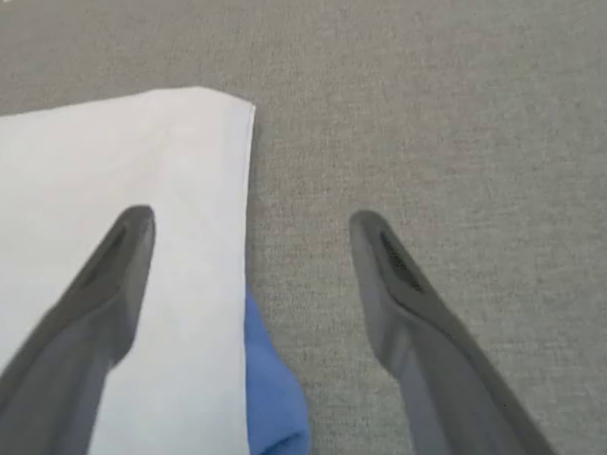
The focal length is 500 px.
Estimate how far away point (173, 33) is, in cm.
31.3
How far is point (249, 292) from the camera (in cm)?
19.1
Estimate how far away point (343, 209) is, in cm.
20.1
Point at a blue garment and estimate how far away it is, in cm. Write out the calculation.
Location: (272, 391)
Opposite edges: (247, 396), (303, 392)
Span in the image = sqrt((303 - 247)^2 + (396 - 392)^2) = 56 px
Actual span ≈ 1.8 cm
Distance from the camera = focal length * actual span / span in the image = 500 * 1.8 / 56 = 16.1 cm
